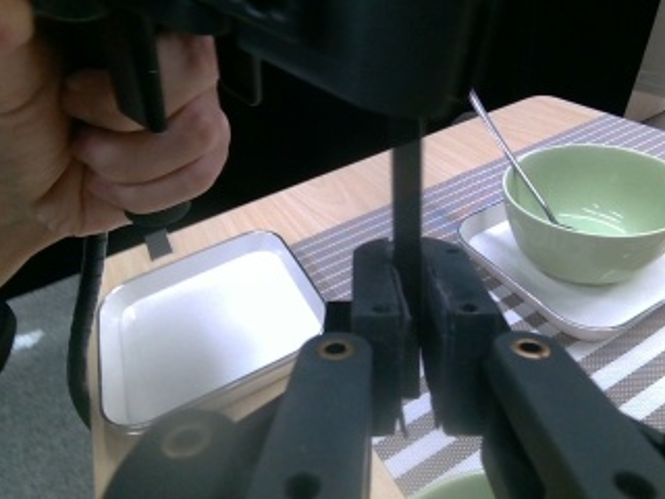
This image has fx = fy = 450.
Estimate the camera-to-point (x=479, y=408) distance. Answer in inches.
3.0 inches.
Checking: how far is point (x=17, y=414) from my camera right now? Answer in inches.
44.8 inches.
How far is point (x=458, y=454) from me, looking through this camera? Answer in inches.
9.4 inches.
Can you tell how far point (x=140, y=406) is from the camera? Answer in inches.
11.7 inches.
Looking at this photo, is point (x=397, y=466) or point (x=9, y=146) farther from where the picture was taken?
Point (x=397, y=466).
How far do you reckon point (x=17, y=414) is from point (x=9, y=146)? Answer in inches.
50.1 inches.
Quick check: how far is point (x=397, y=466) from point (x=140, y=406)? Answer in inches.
6.7 inches.
